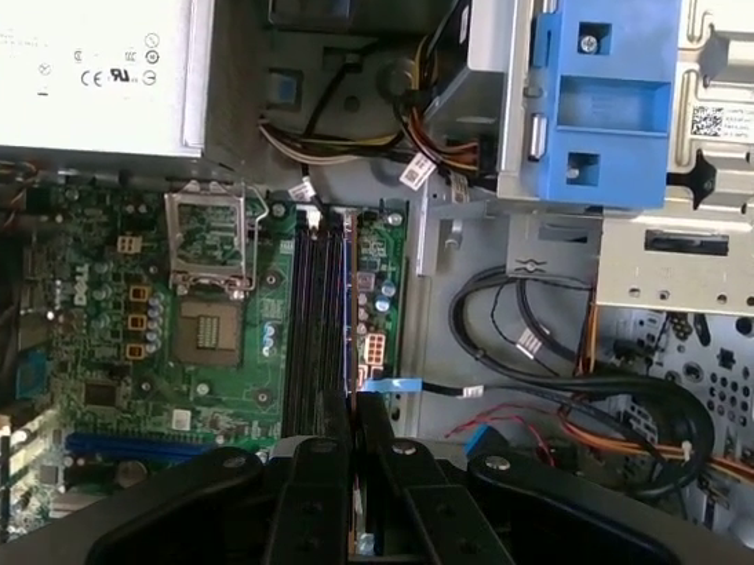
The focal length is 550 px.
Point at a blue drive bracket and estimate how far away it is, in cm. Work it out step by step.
Position in the image: (603, 75)
Opposite edges: (530, 74), (671, 86)
Size in the image = √((671 - 530)² + (86 - 74)²) = 142 px
Physical size ≈ 4.5 cm
Depth = focal length × physical size / size in the image = 550 × 4.5 / 142 = 17.4 cm
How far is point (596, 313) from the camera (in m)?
0.283
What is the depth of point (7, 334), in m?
0.289
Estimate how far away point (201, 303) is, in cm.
33.9
